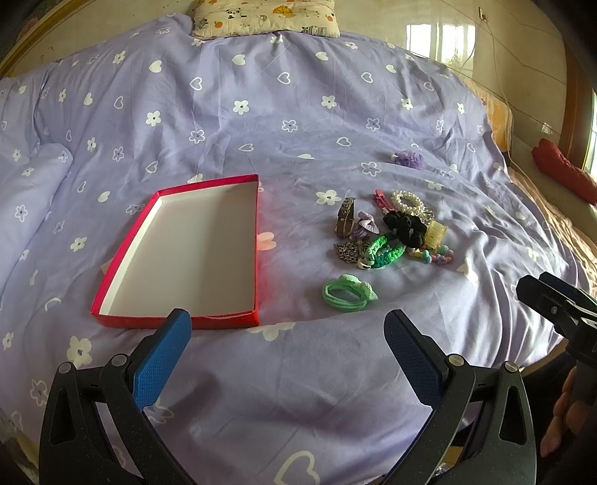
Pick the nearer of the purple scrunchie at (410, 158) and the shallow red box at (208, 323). The shallow red box.
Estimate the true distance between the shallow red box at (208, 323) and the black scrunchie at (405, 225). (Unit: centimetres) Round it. 26 centimetres.
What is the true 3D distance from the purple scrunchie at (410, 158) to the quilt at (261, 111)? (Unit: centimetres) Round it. 40 centimetres.
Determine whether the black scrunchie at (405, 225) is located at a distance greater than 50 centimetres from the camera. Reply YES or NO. NO.
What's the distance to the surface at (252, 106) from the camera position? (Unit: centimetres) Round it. 53 centimetres.
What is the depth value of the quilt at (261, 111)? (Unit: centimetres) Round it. 54 centimetres.
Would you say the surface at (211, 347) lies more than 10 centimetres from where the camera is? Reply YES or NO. YES.
